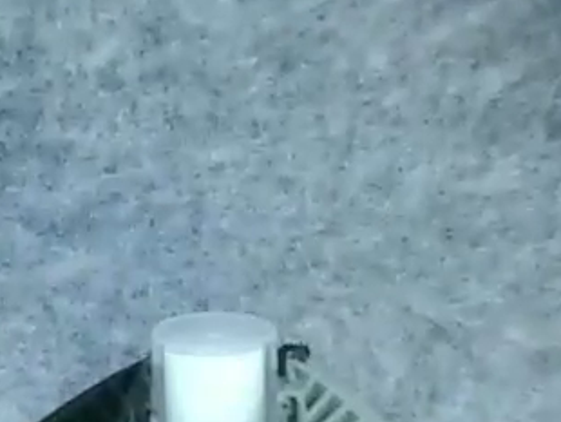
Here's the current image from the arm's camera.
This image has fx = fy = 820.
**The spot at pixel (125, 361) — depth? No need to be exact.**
Around 5 in

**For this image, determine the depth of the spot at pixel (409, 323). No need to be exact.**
Around 5 in

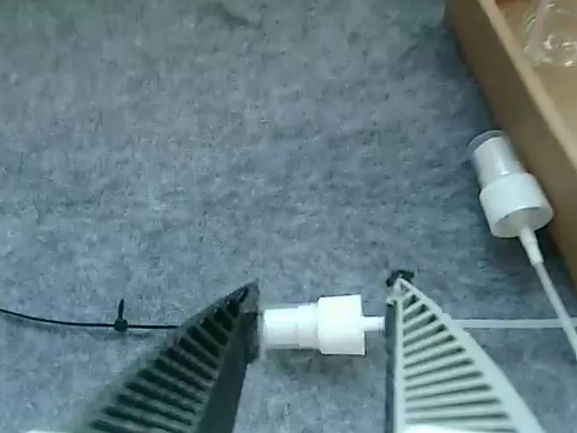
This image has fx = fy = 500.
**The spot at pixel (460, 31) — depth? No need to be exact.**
Around 9 in

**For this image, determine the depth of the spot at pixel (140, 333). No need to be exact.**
Around 9 in

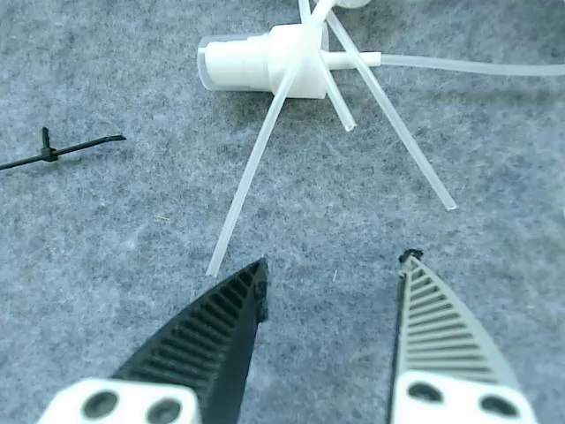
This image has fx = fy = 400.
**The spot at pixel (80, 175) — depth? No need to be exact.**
Around 6 in

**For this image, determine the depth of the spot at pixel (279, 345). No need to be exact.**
Around 5 in

